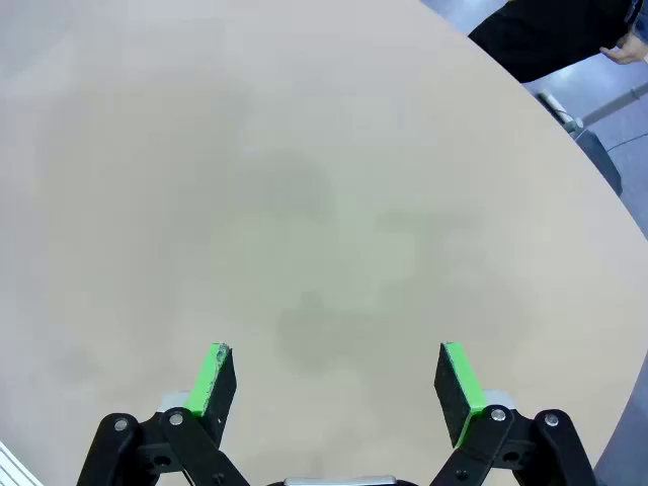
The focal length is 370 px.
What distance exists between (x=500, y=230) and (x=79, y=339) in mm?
357

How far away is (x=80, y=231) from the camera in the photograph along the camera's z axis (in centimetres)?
23.7

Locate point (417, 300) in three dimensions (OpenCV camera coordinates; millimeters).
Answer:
(72, 39, 275)

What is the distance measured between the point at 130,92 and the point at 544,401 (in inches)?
18.34

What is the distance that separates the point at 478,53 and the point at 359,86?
0.484 ft

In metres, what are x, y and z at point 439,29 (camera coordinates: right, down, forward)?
(0.117, -0.224, 0.312)

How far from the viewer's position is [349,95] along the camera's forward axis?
28.5cm

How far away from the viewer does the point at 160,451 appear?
84 mm

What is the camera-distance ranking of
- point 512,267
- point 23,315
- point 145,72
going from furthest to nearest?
point 512,267, point 145,72, point 23,315

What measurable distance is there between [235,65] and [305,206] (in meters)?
0.135

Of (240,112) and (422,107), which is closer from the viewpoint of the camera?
(240,112)

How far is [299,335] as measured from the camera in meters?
0.257

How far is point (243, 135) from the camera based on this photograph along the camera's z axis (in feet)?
0.874

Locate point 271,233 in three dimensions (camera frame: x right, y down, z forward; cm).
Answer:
(-3.8, -1.2, 26.2)

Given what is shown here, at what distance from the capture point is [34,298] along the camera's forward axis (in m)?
0.223

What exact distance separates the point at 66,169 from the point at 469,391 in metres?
0.309

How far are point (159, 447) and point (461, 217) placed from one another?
0.896 feet

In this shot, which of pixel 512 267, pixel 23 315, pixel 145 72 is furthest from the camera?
pixel 512 267

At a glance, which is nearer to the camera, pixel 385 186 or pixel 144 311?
pixel 144 311

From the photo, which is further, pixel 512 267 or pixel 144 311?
pixel 512 267

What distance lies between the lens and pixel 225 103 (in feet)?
0.875

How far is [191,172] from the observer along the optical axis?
25.7 centimetres

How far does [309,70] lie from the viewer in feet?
0.924
